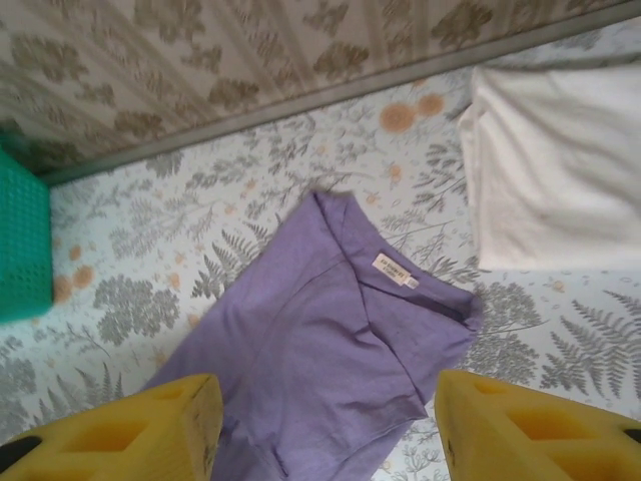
Query: How far does the hand have to reach forward to get level with the shirt at pixel [321, 341]? Round it. Write numbers in words.
Result: Twenty-seven centimetres
